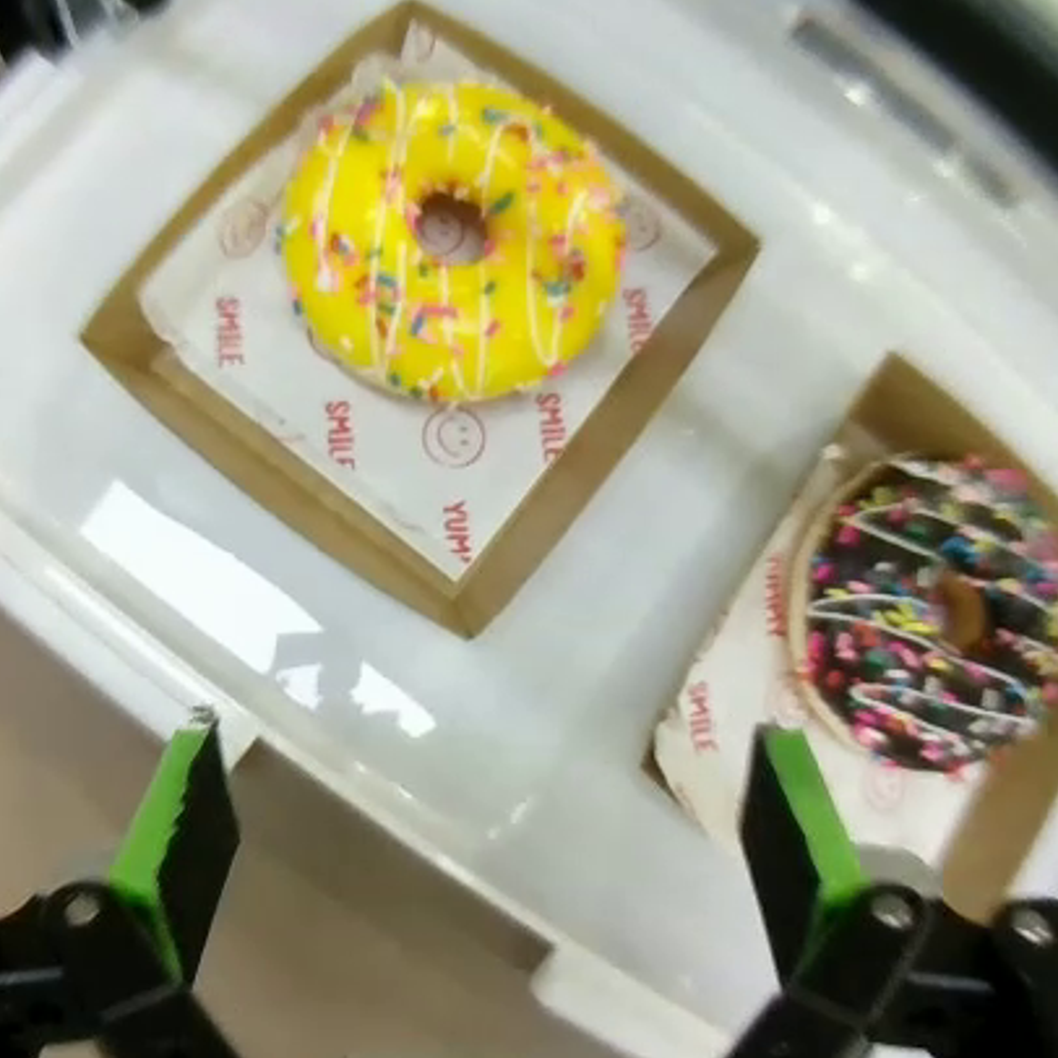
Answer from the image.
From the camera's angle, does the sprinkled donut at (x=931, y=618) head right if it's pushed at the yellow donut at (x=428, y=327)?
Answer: no
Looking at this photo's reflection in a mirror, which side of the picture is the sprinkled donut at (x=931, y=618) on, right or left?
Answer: left
